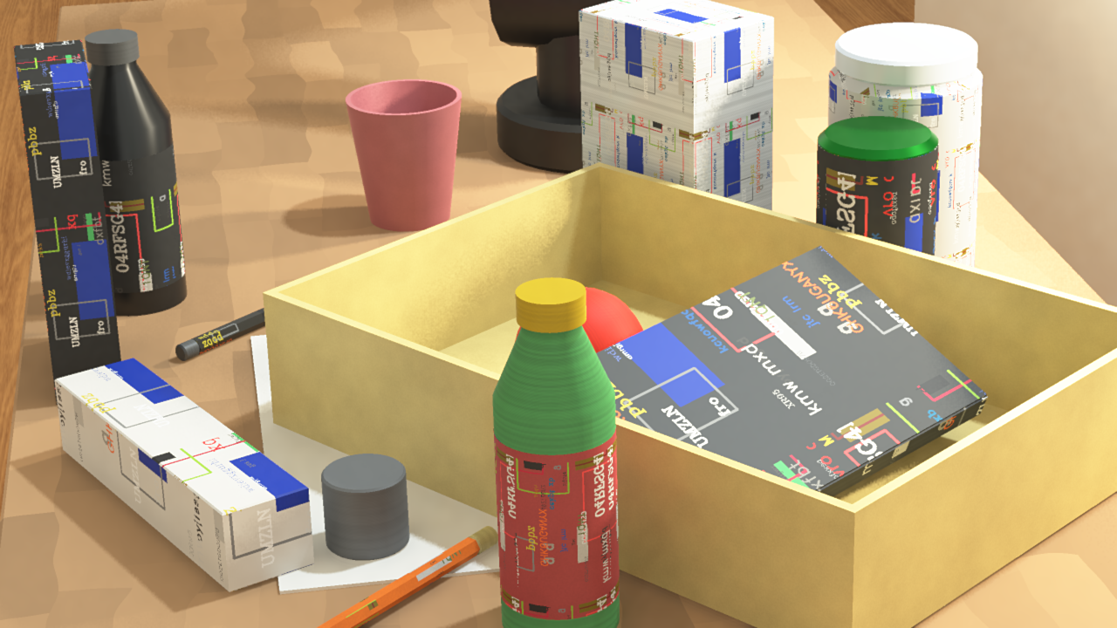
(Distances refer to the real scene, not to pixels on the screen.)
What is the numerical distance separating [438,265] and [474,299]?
39 mm

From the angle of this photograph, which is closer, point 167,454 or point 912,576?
point 912,576

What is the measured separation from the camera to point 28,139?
1252 mm

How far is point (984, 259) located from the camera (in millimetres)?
1471

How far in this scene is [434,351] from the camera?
117.5cm

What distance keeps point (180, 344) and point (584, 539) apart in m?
0.395

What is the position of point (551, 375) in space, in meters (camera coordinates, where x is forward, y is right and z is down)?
(1.018, -0.003, 0.026)

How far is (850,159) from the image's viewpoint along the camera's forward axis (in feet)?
4.253

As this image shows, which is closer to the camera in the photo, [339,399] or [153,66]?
[339,399]

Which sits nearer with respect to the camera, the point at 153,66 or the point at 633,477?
the point at 633,477

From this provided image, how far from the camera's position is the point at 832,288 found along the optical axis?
1250 millimetres

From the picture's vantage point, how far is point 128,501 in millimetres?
1193

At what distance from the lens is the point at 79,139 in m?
1.258

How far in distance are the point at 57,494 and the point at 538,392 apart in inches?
12.49

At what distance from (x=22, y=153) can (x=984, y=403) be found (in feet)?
9.742

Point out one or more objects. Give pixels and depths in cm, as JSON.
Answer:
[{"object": "pencil", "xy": [221, 335], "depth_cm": 137.7}, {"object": "cylinder", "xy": [365, 507], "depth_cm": 112.6}]

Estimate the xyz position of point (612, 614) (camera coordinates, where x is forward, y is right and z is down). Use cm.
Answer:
(107.0, 2.4, 13.3)

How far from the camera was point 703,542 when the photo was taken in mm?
1078
